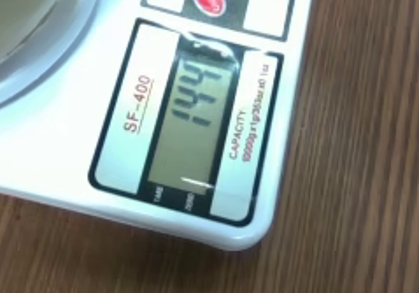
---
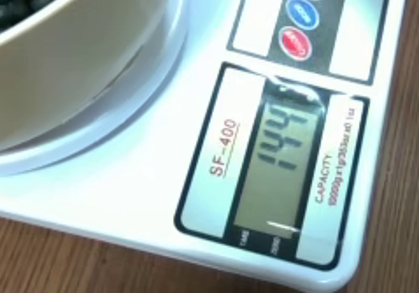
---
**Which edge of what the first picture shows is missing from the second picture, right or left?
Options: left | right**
right

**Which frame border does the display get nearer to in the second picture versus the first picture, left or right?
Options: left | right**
right

